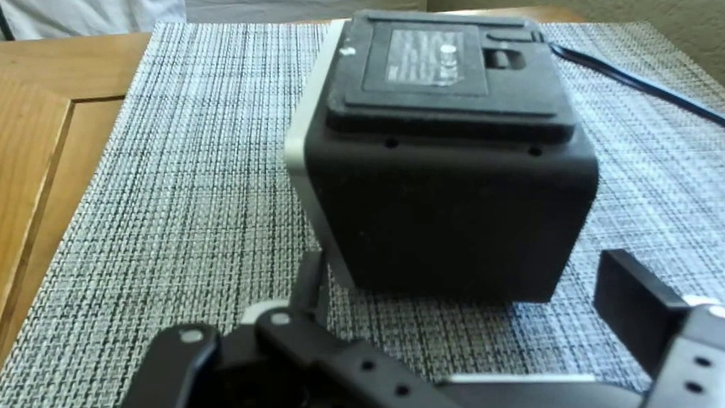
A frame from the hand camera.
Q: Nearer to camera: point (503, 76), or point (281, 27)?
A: point (503, 76)
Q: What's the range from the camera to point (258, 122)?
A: 23.8 cm
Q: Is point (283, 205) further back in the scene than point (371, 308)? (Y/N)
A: Y
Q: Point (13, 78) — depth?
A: 26.3 cm
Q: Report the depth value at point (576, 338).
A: 15.9 cm
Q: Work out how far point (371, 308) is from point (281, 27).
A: 20.9 cm
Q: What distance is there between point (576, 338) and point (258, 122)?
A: 16.4 cm
